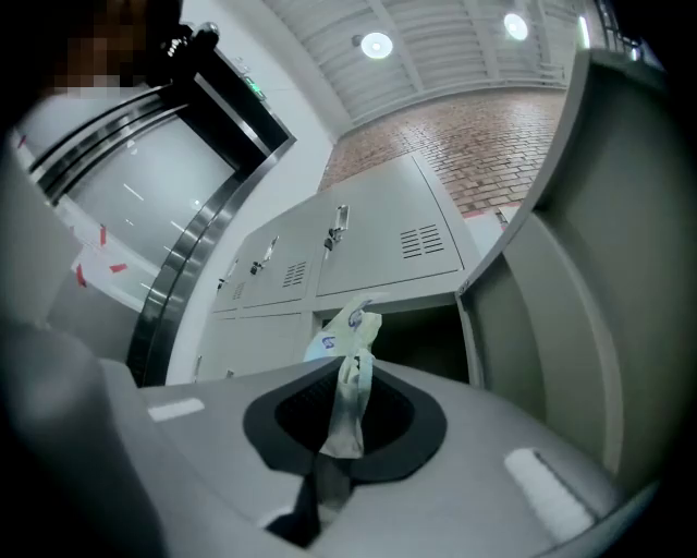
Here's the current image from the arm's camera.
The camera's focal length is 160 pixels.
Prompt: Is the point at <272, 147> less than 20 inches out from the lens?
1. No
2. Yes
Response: 1.

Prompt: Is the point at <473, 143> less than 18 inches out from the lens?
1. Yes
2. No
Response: 2.

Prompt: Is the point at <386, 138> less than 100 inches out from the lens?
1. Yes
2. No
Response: 1.

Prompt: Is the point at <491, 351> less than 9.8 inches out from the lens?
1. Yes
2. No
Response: 1.

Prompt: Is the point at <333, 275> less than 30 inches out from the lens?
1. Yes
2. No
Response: 1.

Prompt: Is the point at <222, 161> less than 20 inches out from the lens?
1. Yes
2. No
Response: 2.

